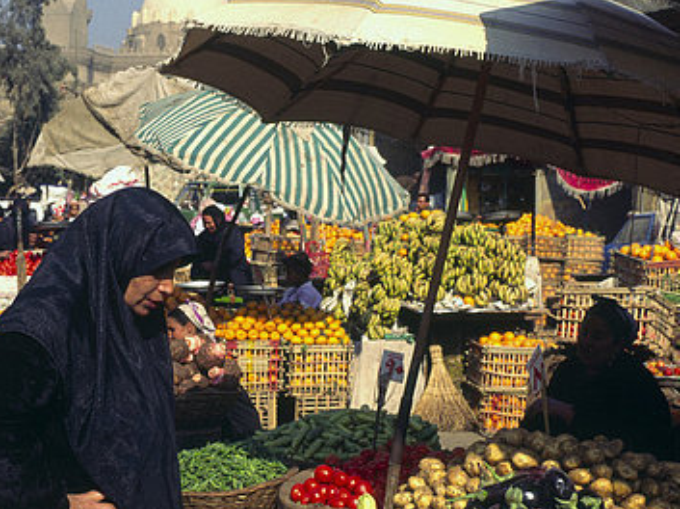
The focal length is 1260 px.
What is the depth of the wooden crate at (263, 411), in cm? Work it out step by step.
Edges: (264, 390), (264, 430)
Actual span ≈ 32.7 cm
Span in the image = 430 − 390 = 40 px
Distance from the camera = focal length × actual span ÷ span in the image = 1260 × 32.7 ÷ 40 = 1030.0 cm
